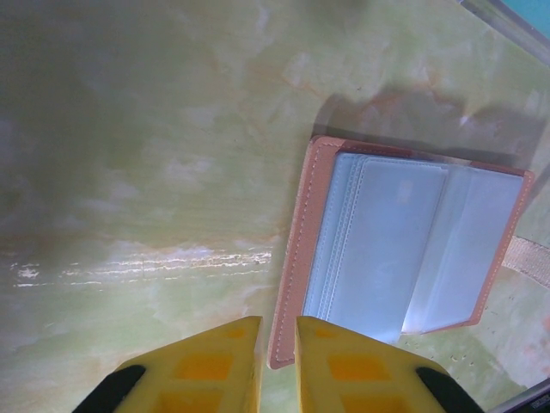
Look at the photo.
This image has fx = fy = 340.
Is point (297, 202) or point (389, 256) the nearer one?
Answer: Point (297, 202).
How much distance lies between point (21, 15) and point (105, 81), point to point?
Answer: 21 millimetres.
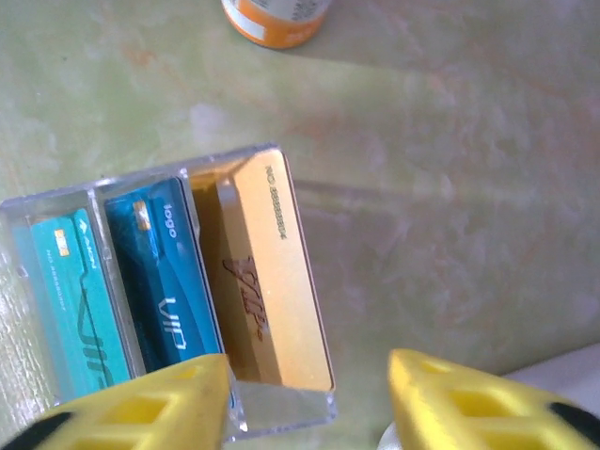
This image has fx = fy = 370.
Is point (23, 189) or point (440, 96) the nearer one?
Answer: Point (23, 189).
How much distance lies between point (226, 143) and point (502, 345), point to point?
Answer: 195 millimetres.
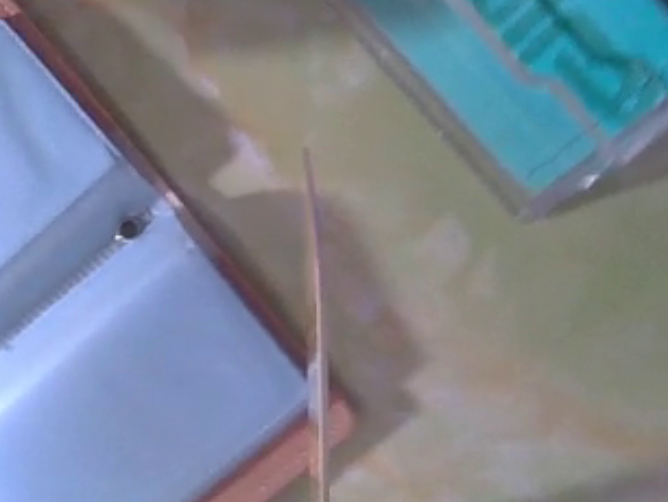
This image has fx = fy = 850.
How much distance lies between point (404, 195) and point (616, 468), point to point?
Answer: 92 millimetres.
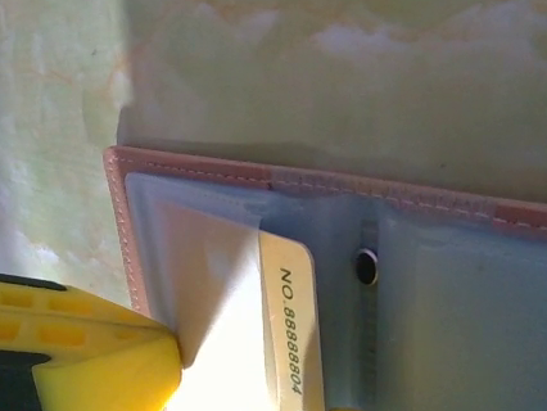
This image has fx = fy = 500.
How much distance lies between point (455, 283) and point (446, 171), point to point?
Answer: 17 millimetres.
